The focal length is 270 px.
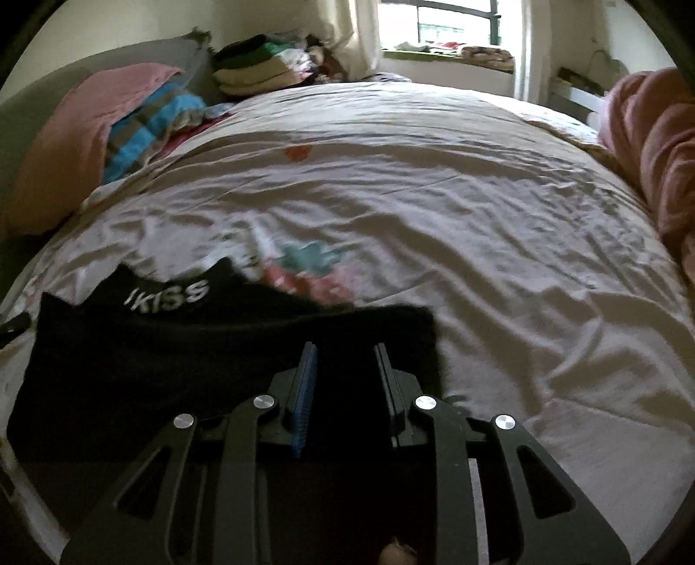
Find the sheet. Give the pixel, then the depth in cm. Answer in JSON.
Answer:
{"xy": [478, 217], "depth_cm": 22.4}

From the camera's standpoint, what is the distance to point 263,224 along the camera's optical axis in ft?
0.826

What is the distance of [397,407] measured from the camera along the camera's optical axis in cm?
7.5

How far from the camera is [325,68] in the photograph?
1364 millimetres

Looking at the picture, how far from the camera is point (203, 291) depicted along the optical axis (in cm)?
19.0

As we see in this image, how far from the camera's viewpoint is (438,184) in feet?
0.869

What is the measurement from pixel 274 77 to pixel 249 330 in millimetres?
1562

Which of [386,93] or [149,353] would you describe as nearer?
[149,353]

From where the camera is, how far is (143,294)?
189mm

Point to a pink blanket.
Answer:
(651,152)

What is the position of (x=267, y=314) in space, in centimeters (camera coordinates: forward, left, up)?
(16.9, 5.1, -1.9)

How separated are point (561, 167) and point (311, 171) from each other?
0.410 metres

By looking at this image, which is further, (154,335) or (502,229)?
(502,229)

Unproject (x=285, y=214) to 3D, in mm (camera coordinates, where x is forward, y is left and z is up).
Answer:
(258, 61, 72)

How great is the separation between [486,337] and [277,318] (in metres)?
0.134

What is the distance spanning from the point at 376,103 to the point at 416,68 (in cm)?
181.7

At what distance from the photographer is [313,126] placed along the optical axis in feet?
1.607

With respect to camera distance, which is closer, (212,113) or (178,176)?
(178,176)

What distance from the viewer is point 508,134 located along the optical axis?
0.440m
